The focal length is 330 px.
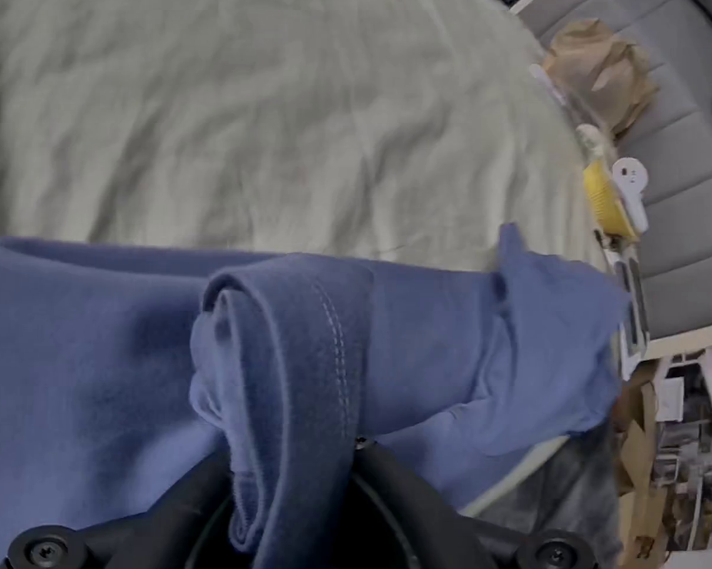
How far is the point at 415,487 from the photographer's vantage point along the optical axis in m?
0.070

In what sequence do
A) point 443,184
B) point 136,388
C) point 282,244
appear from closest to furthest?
1. point 136,388
2. point 282,244
3. point 443,184

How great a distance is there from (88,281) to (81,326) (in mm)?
16

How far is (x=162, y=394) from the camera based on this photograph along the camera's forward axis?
94mm

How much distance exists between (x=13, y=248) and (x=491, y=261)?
0.265 meters

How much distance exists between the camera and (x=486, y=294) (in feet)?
0.659

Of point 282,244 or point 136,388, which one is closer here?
point 136,388

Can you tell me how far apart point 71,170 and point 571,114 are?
2.892 feet

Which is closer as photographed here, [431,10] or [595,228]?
[431,10]

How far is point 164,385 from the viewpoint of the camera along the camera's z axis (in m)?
0.095

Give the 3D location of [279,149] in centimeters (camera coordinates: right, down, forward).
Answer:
(-3.6, -6.6, 15.1)

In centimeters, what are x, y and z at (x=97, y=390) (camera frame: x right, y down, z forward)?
(-8.1, 3.5, 8.1)

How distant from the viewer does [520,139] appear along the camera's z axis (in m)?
0.353

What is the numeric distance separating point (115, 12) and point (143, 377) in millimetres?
199

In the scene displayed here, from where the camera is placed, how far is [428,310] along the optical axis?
0.175 meters

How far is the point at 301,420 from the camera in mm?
70

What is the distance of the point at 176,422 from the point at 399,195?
161 mm

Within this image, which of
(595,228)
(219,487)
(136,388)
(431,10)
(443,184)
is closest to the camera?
(219,487)

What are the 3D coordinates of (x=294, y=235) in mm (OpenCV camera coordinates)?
(-26, -22, 143)

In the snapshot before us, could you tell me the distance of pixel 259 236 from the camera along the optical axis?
0.133m

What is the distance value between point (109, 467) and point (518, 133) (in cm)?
46.7

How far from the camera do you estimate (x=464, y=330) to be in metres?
0.184
